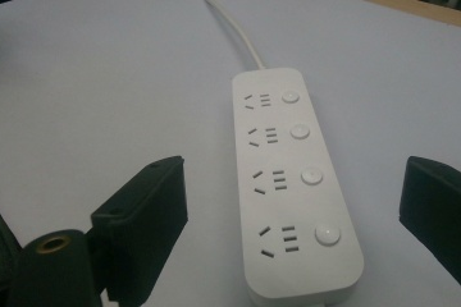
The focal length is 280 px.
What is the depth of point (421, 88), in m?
0.295
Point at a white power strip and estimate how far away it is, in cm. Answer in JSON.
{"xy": [302, 255], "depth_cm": 15.7}
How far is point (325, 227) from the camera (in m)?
0.165
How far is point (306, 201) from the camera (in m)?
0.178
